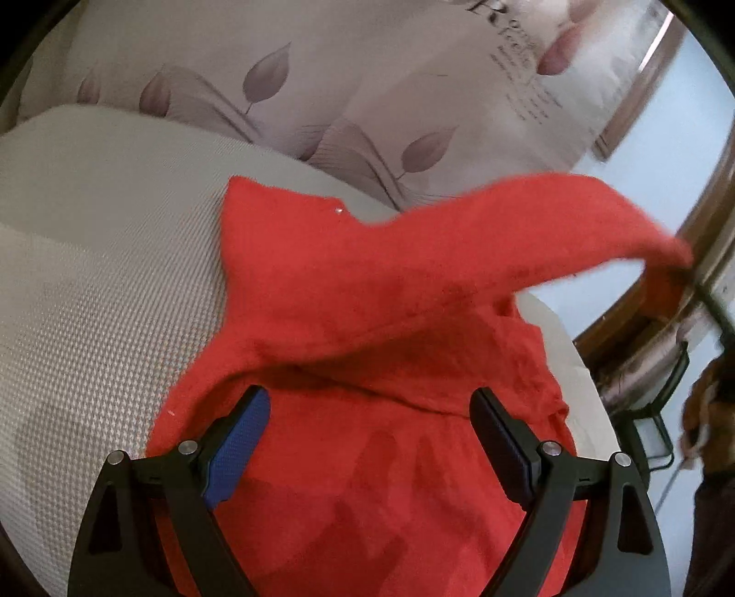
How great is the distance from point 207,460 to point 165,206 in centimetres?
19.1

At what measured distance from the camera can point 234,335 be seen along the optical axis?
123 mm

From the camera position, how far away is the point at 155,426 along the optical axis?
0.268 feet

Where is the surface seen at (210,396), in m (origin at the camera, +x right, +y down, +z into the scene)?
(-0.071, 0.038, 0.108)

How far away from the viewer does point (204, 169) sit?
0.713 feet

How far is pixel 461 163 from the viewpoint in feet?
1.14

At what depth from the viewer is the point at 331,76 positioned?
25.9 cm

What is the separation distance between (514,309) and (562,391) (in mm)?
161

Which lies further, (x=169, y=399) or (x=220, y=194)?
(x=220, y=194)

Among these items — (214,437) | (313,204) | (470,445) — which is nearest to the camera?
(214,437)

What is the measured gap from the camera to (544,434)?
223 millimetres

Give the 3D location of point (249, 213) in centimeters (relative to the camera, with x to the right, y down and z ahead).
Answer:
(-8.6, -7.1, 18.4)

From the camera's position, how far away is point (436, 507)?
0.12 metres

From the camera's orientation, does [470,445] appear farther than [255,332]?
Yes

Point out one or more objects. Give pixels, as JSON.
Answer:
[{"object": "grey cushion", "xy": [101, 258]}, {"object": "red garment", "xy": [368, 321]}]

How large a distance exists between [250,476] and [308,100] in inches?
15.09

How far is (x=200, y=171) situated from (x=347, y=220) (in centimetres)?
15.4

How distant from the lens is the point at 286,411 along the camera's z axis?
12.6 cm
